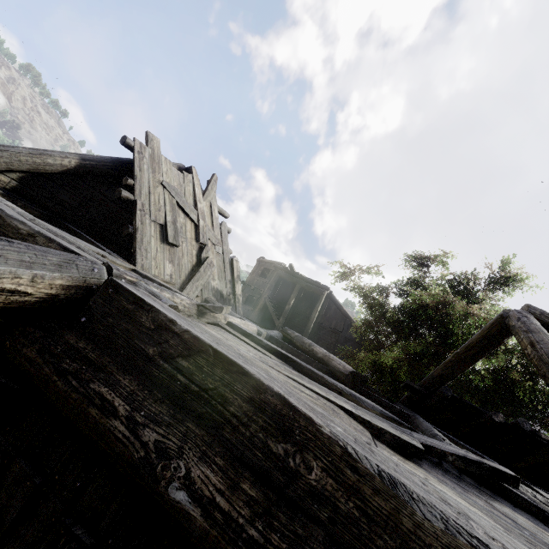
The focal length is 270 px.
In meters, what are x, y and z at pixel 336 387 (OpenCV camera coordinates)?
(0.86, 1.55, 3.78)

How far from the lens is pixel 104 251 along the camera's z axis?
475cm

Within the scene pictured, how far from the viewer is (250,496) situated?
1.38 m

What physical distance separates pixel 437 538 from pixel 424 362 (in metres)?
10.0

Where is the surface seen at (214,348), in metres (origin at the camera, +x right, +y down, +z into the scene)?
(-0.37, 0.46, 1.71)

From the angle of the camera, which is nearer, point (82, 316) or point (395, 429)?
point (82, 316)

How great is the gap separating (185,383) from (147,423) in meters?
0.27

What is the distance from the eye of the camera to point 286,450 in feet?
4.81

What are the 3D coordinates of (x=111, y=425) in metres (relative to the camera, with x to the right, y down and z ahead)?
(-0.90, 0.84, 1.52)

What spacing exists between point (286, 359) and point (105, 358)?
2671 millimetres

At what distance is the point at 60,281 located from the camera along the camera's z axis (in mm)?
1775

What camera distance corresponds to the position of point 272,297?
25.2 metres

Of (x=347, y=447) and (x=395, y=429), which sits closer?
(x=347, y=447)

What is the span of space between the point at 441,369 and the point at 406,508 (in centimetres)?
725

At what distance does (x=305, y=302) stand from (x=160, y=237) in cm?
2002

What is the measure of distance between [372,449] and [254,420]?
742 mm

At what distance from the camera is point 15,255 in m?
1.58

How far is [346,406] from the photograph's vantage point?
103 inches

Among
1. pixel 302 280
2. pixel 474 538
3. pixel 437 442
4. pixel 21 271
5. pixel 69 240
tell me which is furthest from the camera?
pixel 302 280

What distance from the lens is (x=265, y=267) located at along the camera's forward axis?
24.9m

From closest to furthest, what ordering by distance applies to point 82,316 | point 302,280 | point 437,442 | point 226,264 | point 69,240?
point 82,316 → point 69,240 → point 437,442 → point 226,264 → point 302,280

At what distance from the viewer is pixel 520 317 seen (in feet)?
16.9

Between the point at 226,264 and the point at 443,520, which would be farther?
the point at 226,264
